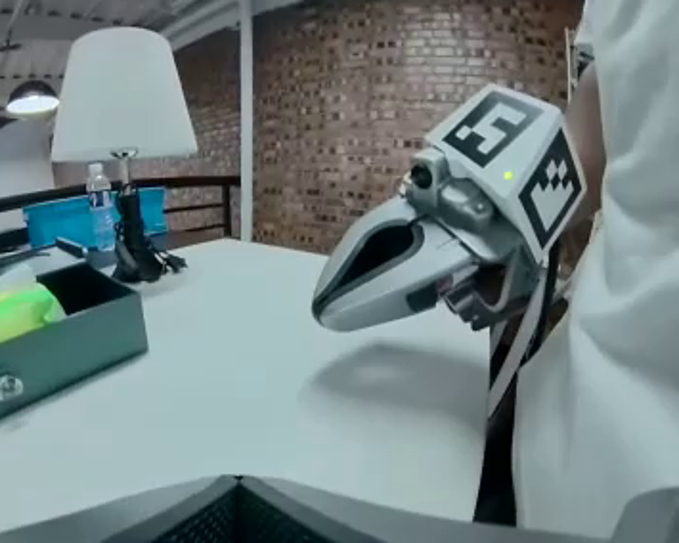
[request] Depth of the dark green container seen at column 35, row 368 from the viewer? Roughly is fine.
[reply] 12 cm
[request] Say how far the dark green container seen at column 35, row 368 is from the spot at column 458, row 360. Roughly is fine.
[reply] 36 cm
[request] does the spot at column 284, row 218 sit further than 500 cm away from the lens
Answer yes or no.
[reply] No
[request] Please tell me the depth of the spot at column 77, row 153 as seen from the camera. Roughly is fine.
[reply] 28 cm
